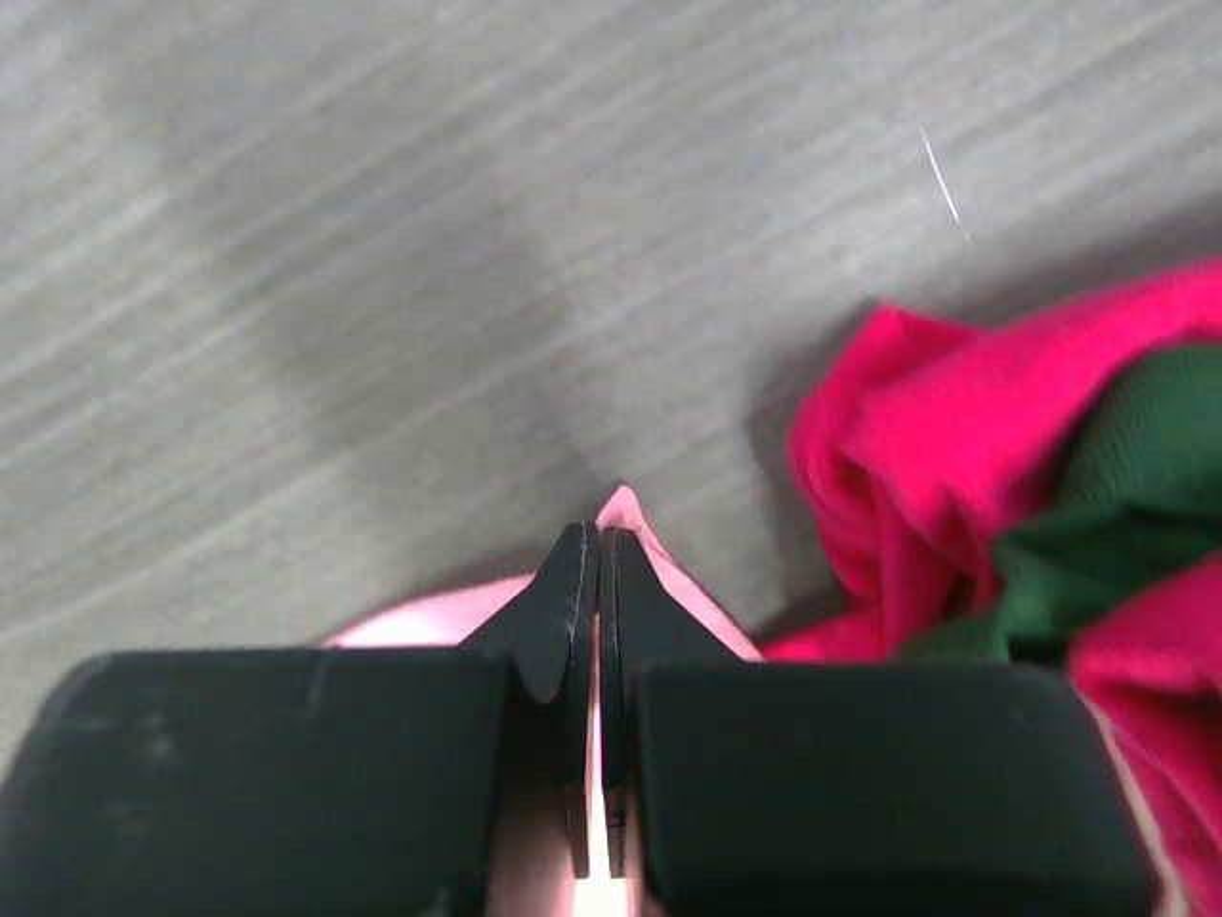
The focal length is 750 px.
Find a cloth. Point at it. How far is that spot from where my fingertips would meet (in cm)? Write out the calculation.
Where the fingertips would meet: pixel (599, 548), depth ≈ 14.9 cm
Cloth: pixel (930, 434), depth ≈ 11.0 cm
Ahead = object depth - fingertip depth = 11.0 - 14.9 = -3.9 cm
Right of the fingertips ≈ 5.0 cm
Down from the fingertips ≈ -2.1 cm
Total distance = √(ahead² + right² + down²) = √((-3.9)² + 5.0² + (-2.1)²) = 6.7 cm
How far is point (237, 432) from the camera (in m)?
0.150
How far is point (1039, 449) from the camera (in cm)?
11.1
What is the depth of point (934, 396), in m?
0.113
